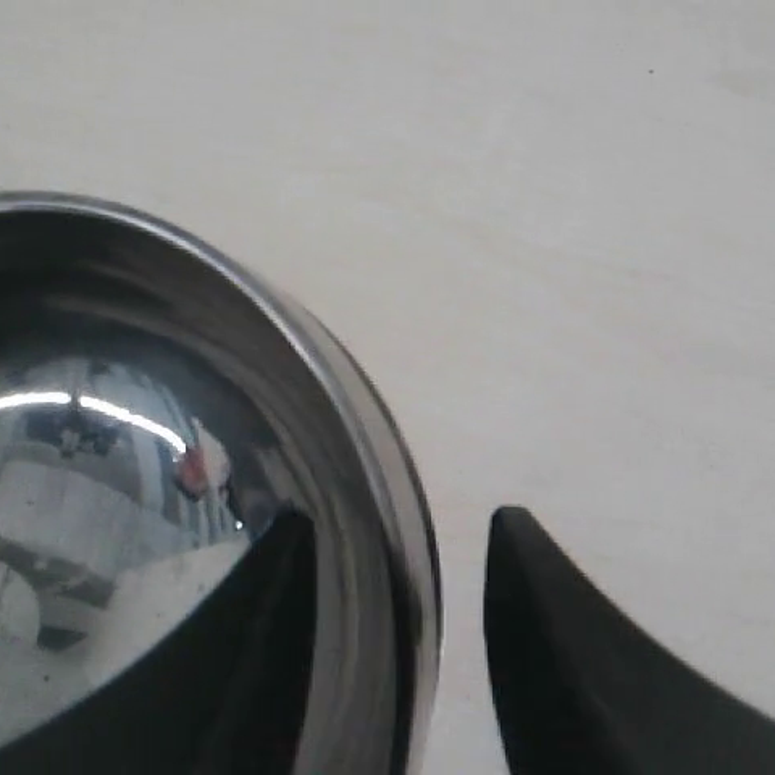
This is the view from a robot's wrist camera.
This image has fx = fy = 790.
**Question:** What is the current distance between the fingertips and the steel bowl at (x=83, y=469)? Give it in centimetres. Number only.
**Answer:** 6.9

